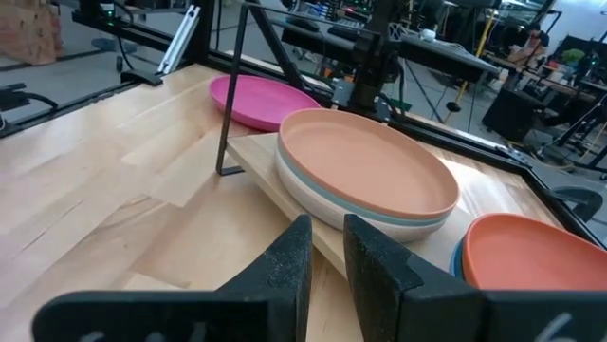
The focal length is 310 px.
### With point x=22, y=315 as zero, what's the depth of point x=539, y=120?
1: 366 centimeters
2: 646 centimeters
1

